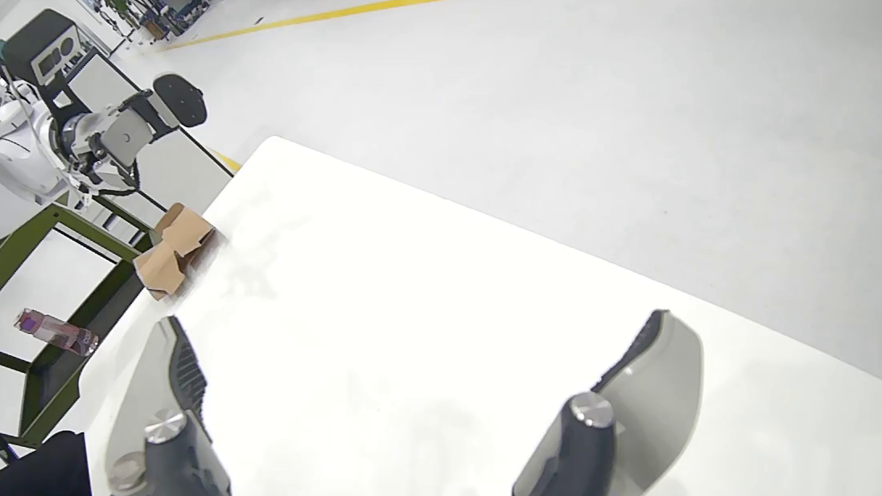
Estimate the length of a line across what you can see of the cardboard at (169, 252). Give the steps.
Actual span ≈ 14.9 cm
Opposite edges: (147, 288), (195, 213)
Apparent span = sqrt((195 - 147)^2 + (288 - 213)^2) = 89 px
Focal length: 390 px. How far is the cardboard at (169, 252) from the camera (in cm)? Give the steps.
Depth = focal length * actual span / apparent span = 390 * 14.9 / 89 = 65.3 cm
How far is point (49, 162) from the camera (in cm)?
40.8
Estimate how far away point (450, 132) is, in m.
1.466
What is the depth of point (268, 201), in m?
0.615
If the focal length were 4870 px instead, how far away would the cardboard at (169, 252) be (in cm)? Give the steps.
Depth = focal length * actual span / apparent span = 4870 * 14.9 / 89 = 815.3 cm
